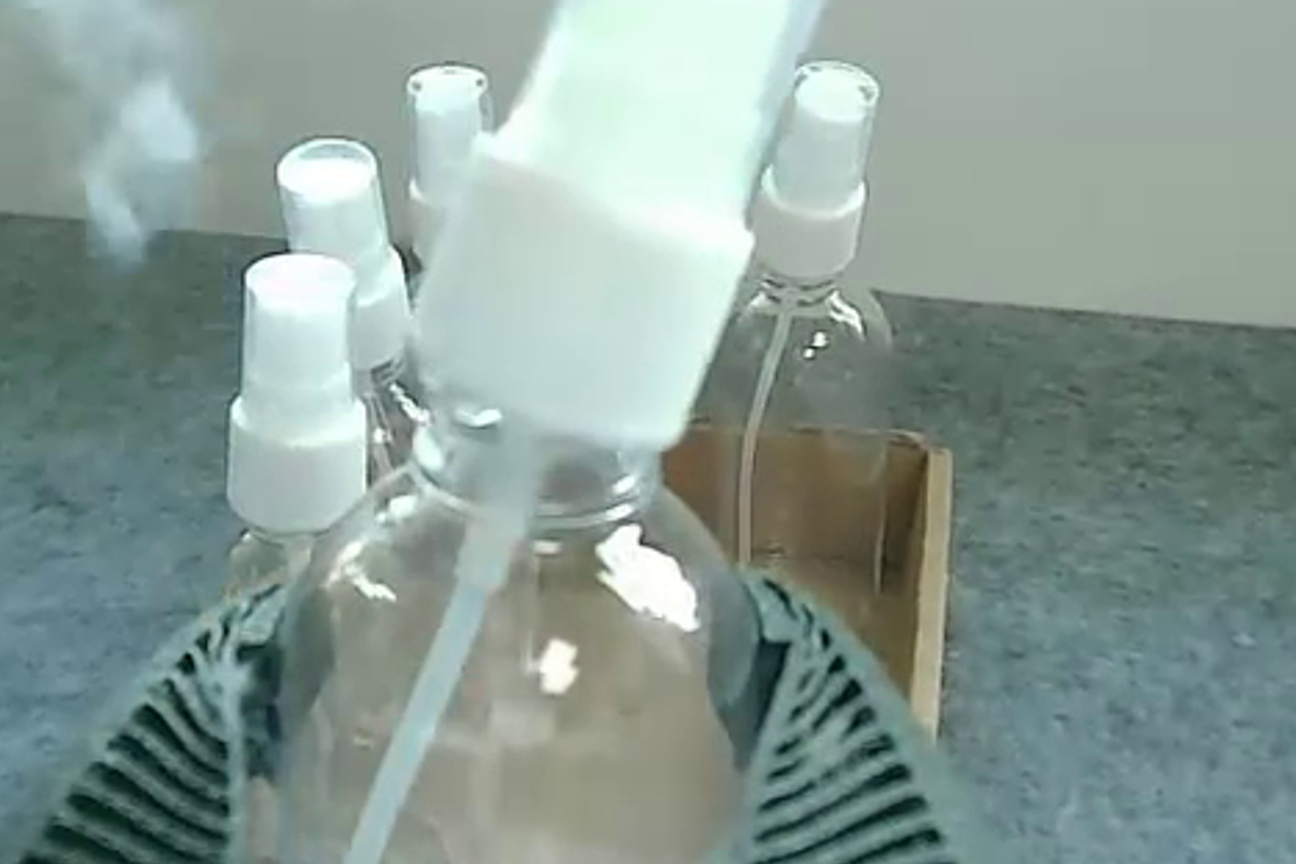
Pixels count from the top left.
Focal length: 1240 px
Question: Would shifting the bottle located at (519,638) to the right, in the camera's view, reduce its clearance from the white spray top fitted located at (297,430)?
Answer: no

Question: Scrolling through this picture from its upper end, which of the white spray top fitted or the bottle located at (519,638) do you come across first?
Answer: the white spray top fitted

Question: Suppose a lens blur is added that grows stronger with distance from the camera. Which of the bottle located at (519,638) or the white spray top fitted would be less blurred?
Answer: the bottle

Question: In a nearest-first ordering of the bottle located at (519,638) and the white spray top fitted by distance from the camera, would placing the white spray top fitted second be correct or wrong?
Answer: correct

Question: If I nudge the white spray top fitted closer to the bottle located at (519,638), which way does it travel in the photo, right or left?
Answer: right

